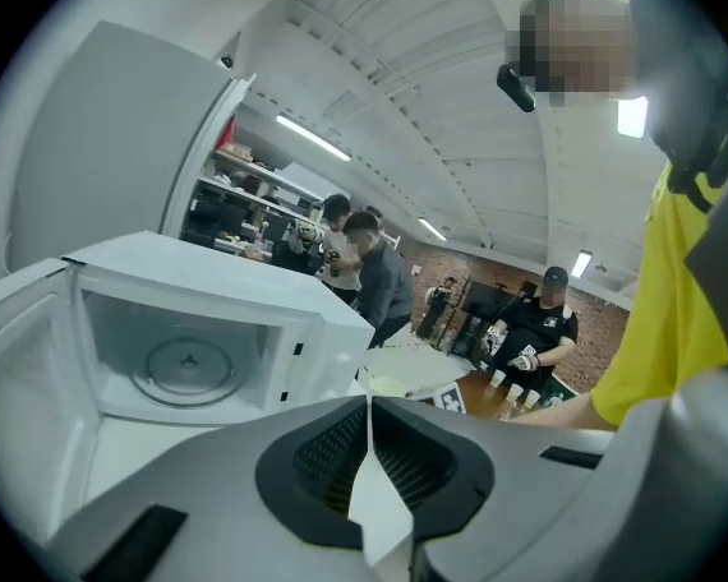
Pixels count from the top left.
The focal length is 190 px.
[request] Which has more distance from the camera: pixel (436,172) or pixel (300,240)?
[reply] Of the two, pixel (300,240) and pixel (436,172), the farther is pixel (436,172).
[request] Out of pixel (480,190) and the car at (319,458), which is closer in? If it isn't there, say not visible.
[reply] not visible
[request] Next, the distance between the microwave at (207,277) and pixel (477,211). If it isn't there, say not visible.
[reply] The Euclidean distance from the microwave at (207,277) to pixel (477,211) measures 402.6 cm.
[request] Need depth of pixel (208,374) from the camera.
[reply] Looking through the camera, pixel (208,374) is about 31.1 cm away.
